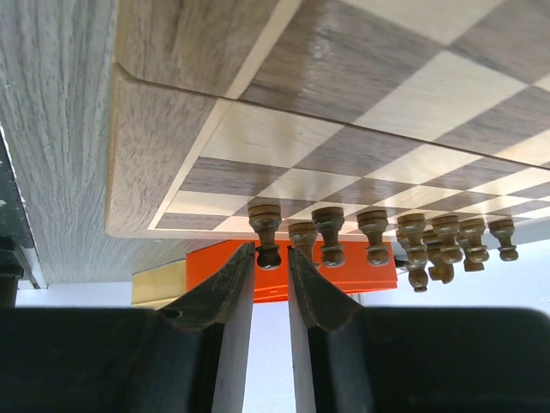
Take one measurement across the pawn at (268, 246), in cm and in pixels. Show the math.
Actual span ≈ 2.8 cm
Opposite edges: (263, 205), (272, 269)
Span in the image = √((272 - 263)² + (269 - 205)²) = 65 px
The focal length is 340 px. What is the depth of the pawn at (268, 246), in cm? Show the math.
Distance from the camera = focal length · actual span / span in the image = 340 · 2.8 / 65 = 14.6 cm
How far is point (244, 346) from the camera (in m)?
0.109
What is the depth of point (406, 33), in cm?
5.8
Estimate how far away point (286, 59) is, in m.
0.062
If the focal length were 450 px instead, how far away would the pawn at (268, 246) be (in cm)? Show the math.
Distance from the camera = focal length · actual span / span in the image = 450 · 2.8 / 65 = 19.4 cm
